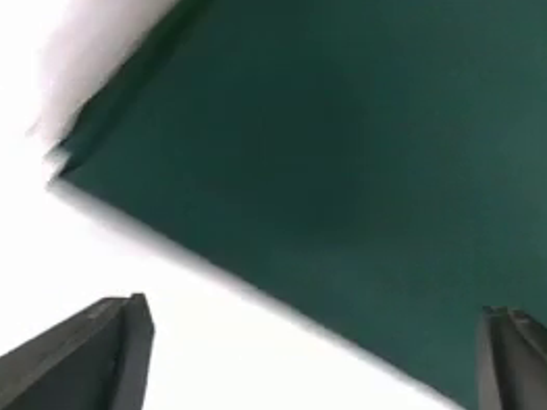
point 333,402 range from camera: 0.296 m
point-to-point distance point 265,96–point 111,92: 0.039 m
point 265,96 camera distance: 0.217 m
